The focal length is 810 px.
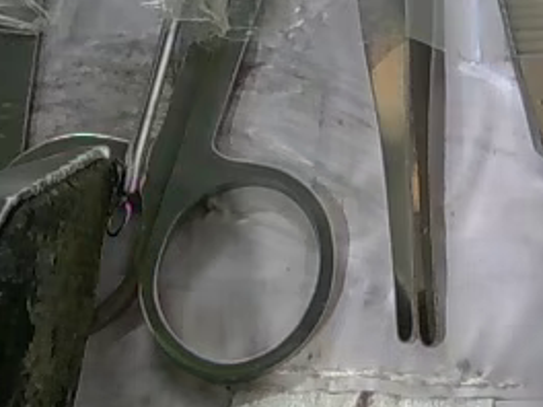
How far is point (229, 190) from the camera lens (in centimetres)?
9.7

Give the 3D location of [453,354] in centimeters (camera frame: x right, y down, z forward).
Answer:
(1.9, 1.6, 8.7)

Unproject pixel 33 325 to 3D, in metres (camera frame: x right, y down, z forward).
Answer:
(-0.023, 0.011, 0.079)

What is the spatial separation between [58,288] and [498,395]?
47 millimetres

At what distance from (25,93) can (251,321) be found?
42 millimetres

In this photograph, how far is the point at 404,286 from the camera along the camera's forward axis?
9.1 centimetres

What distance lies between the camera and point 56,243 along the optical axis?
0.086 meters

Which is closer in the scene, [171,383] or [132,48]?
[171,383]

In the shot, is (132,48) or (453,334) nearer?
(453,334)

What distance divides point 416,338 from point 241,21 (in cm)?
5.0

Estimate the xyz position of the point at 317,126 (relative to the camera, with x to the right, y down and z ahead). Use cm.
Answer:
(0.6, -1.0, 10.3)

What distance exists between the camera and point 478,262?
91 millimetres

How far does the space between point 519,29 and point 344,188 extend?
1.34 inches

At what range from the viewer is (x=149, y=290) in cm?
9.1

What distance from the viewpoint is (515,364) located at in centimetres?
8.5

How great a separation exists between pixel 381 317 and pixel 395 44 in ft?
0.124

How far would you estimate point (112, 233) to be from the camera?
0.096 meters

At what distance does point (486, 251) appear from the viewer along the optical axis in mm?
92

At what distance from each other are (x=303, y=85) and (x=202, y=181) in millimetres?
20

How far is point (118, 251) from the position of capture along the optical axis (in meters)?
0.095
